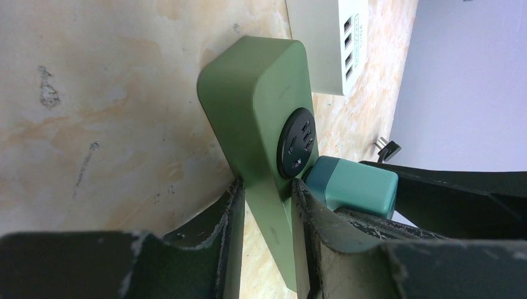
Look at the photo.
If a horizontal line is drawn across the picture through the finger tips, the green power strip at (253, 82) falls above it.
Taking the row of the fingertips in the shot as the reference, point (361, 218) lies below it.
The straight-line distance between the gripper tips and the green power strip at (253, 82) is 0.066m.
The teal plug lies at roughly 0.146m from the camera.
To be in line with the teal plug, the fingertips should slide 0.044m right.
